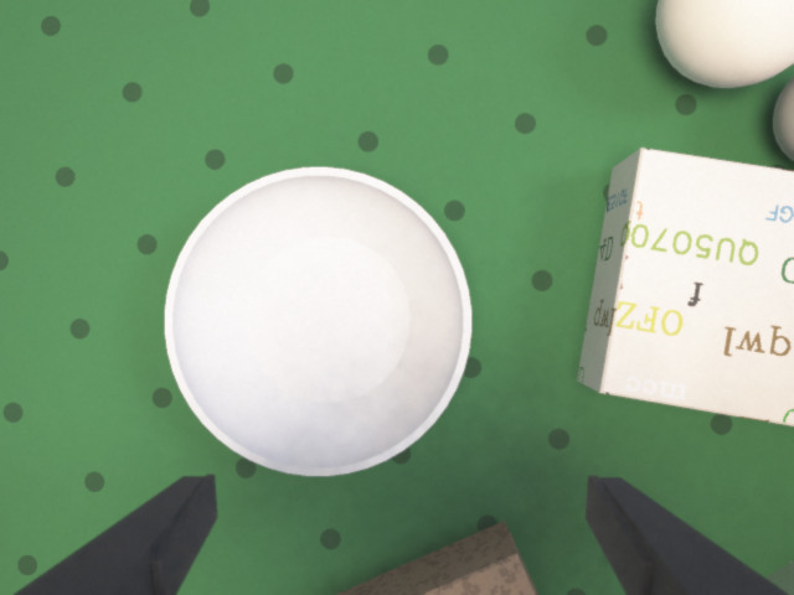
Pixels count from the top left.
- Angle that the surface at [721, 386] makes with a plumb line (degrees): 90
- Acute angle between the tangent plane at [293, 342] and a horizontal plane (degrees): 0
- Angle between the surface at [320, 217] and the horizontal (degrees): 39
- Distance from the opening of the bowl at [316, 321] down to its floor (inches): 1
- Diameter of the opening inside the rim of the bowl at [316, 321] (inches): 4
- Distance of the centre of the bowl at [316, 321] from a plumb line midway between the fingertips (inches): 2
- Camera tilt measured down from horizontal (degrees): 87
